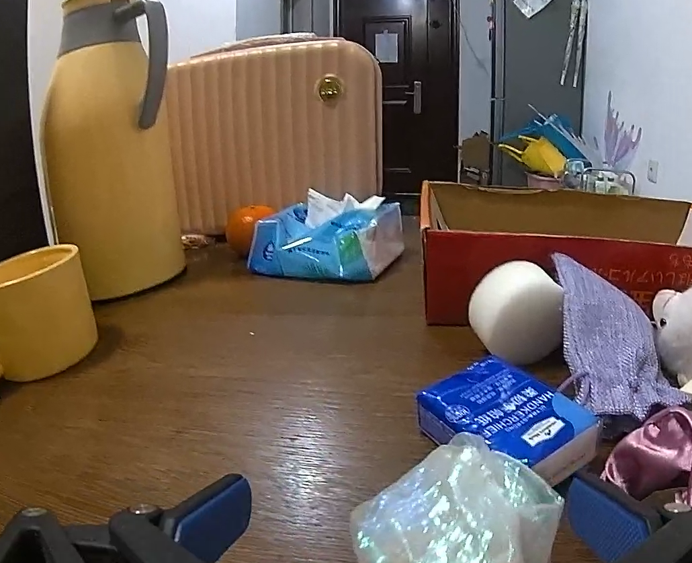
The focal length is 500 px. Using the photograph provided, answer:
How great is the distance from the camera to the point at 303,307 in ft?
1.333

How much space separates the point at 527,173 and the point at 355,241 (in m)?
2.711

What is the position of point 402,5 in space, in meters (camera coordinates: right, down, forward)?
(0.450, -2.662, 4.273)

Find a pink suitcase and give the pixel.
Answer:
(272, 128)

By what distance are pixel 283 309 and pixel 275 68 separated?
0.299 m

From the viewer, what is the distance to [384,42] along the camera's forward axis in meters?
4.441

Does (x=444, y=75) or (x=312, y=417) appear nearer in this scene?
(x=312, y=417)

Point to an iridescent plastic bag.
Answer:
(457, 541)

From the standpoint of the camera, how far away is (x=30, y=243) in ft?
1.351

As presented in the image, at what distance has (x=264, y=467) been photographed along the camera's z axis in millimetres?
225

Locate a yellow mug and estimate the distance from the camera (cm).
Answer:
(20,316), 30.2 cm

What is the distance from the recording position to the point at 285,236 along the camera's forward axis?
0.478m

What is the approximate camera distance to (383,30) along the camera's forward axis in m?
4.406

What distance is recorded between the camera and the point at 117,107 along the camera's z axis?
0.410 m

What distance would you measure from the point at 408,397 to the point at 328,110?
0.380m

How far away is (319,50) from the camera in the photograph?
1.721 ft

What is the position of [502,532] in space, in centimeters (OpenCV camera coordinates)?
(4.1, 6.6, 11.6)

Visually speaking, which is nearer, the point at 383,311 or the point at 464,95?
the point at 383,311

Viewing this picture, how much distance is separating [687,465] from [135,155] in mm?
470

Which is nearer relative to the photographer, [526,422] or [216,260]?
[526,422]
